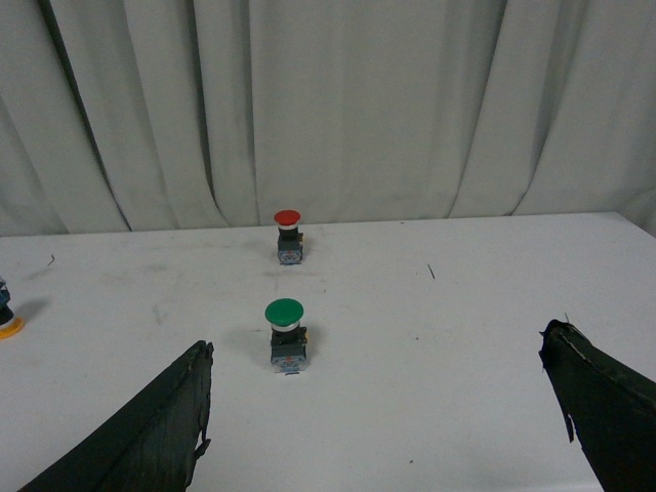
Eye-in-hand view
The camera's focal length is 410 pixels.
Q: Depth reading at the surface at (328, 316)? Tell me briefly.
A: Roughly 20.1 in.
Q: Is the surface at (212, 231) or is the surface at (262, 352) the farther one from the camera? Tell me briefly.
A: The surface at (212, 231) is the more distant one.
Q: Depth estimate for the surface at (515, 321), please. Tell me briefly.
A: It's 19.6 in away.
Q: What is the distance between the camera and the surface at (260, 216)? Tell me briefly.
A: Depth: 28.0 in.
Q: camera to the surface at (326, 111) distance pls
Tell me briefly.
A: Depth: 23.5 in.
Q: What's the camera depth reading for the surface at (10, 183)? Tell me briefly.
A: 25.8 in or so.
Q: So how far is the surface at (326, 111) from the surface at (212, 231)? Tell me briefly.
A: Approximately 11.3 in.
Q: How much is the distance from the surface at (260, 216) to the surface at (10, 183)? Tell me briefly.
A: 15.9 in
